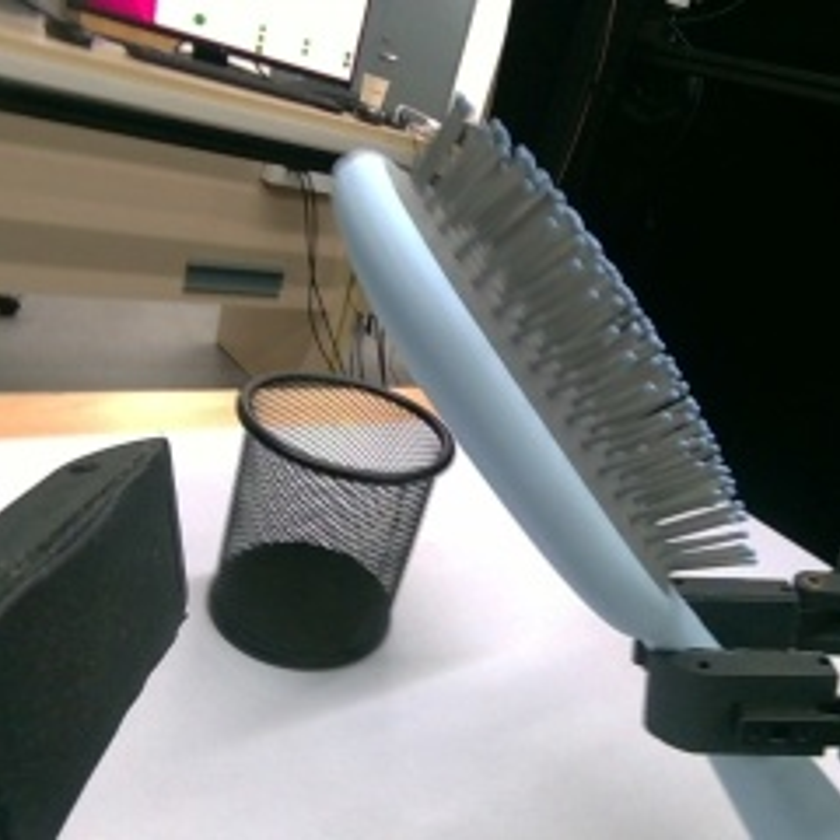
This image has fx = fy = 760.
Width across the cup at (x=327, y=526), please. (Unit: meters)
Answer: 0.073m
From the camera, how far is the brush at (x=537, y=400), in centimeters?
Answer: 14.7cm
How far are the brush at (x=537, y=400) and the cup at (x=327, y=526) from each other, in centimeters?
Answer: 15.9cm
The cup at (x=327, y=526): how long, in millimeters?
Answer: 124mm
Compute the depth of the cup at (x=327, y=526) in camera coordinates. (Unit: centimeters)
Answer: 28.6cm
